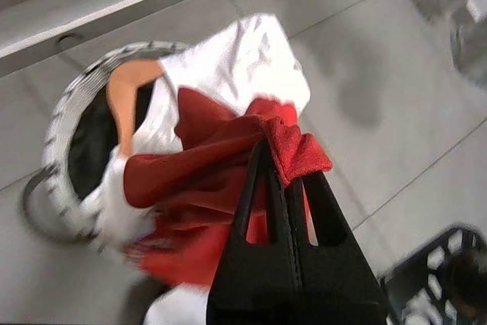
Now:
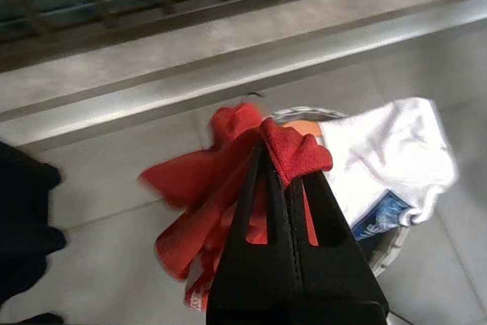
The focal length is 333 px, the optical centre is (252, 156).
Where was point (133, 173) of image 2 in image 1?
out of view
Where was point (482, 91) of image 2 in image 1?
[339, 5]
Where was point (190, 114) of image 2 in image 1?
[17, 75]
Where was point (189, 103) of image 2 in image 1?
[10, 61]
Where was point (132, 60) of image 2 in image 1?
out of view
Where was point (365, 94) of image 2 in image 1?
[225, 23]
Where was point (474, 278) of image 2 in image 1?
[353, 186]
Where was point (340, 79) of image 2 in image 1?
[196, 9]
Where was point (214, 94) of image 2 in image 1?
[41, 45]
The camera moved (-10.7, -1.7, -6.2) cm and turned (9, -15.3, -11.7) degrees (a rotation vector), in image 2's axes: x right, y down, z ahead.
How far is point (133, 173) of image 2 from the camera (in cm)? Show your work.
Same point in image 1: out of view, so can't triangulate
Depth ≈ 93.6 cm
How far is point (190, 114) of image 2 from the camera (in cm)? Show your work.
Same point in image 1: (17, 75)
Lens distortion: small
Without the rotation = (17, 75) rotated by (-9, 15.3, 11.7) degrees = (148, 105)
Shift in x = 148 − 190 = -42 px
Pixels from centre = 148 − 252 = -104 px
Depth = (focal length × move right − pixels from centre × move ahead) / shift = (333 × (-10.7) − (-104) × (-6.2)) / (-42) = (-3563.1 − 644.8) / (-42) = -4207.9 / (-42) = 100.2 cm
